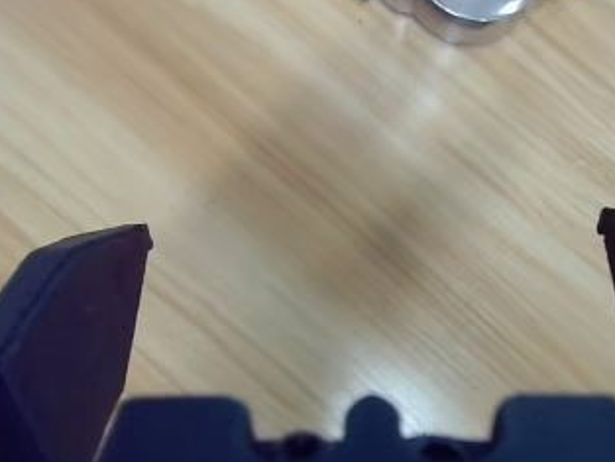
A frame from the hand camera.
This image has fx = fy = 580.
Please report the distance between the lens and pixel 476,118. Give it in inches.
About 12in
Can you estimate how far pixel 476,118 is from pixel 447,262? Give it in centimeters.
About 8cm
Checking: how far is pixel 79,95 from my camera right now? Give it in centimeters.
About 30cm
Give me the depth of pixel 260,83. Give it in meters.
About 0.30m
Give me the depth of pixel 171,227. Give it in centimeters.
About 29cm
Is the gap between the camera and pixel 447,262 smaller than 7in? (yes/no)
No
